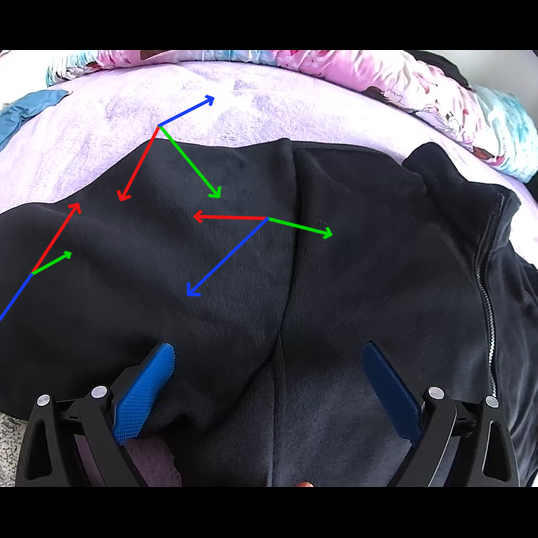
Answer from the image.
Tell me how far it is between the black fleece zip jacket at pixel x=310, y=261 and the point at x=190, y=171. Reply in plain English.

The real-world distance between the black fleece zip jacket at pixel x=310, y=261 and the point at x=190, y=171 is approximately 4.3 inches.

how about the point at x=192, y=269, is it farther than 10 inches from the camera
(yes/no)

No.

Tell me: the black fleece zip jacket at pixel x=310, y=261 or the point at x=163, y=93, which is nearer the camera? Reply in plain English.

In this photo, of the black fleece zip jacket at pixel x=310, y=261 and the point at x=163, y=93, the one closer to the camera is the black fleece zip jacket at pixel x=310, y=261.

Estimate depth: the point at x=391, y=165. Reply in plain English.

The picture puts the point at x=391, y=165 at a depth of 7.9 inches.

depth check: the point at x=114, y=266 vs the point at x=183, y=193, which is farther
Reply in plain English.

Of the point at x=114, y=266 and the point at x=183, y=193, the one farther from the camera is the point at x=183, y=193.

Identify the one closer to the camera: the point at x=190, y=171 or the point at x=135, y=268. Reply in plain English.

Weighing the point at x=190, y=171 against the point at x=135, y=268 for camera distance, the nearer is the point at x=135, y=268.

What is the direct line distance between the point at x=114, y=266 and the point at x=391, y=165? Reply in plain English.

The distance separating the point at x=114, y=266 and the point at x=391, y=165 is roughly 10.2 inches.

